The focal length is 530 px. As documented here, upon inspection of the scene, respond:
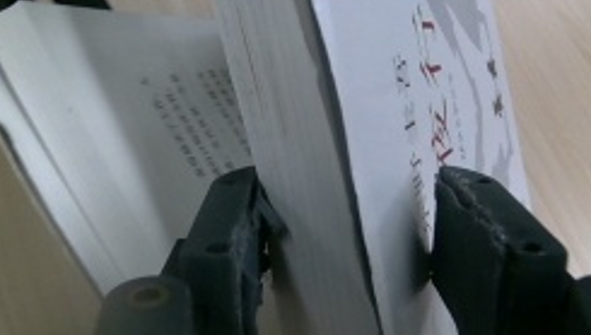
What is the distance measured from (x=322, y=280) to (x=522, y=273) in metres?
0.034

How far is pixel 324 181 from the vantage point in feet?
0.278

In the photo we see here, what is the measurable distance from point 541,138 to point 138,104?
0.896ft

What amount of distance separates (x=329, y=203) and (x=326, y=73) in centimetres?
2.1

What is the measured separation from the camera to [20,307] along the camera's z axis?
0.200 m

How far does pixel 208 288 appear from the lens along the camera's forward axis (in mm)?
73

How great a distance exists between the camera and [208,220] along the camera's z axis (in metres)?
0.084

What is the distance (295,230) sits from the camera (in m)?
0.093

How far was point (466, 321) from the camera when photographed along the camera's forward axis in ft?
0.280

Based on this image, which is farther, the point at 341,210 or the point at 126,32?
the point at 126,32

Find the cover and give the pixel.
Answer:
[420,34]

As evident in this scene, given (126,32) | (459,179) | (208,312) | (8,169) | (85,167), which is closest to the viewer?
(208,312)

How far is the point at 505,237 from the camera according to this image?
76 mm

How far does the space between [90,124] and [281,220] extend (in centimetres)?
7.3

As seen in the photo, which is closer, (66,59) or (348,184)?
(348,184)

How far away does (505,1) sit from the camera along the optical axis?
37.3 cm

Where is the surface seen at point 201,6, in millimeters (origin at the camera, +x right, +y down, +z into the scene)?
(-50, -86, 280)

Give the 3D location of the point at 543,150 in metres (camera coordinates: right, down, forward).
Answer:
(0.159, -0.011, 0.332)
